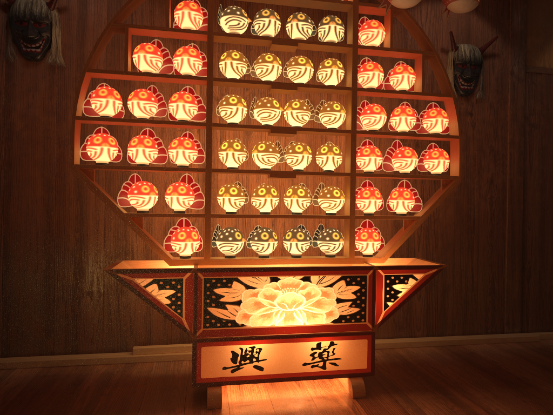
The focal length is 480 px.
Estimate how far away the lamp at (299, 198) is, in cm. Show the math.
Endpoints: (287, 207), (308, 188)
Real size: about 14.5 cm
Apparent size = sqrt((308 - 287)^2 + (207 - 188)^2) = 28 px
Distance = focal length * real size / apparent size = 480 * 14.5 / 28 = 248.6 cm
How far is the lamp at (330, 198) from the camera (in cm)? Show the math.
Endpoints: (316, 188), (341, 207)
Real size: about 16.4 cm
Apparent size = sqrt((341 - 316)^2 + (207 - 188)^2) = 31 px
Distance = focal length * real size / apparent size = 480 * 16.4 / 31 = 253.9 cm
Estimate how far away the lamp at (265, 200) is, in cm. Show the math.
Endpoints: (274, 188), (255, 208)
Real size: about 14.0 cm
Apparent size = sqrt((274 - 255)^2 + (208 - 188)^2) = 28 px
Distance = focal length * real size / apparent size = 480 * 14.0 / 28 = 240.0 cm
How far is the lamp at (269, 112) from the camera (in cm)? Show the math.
Endpoints: (254, 103), (279, 119)
Real size: about 14.6 cm
Apparent size = sqrt((279 - 254)^2 + (119 - 103)^2) = 30 px
Distance = focal length * real size / apparent size = 480 * 14.6 / 30 = 233.6 cm
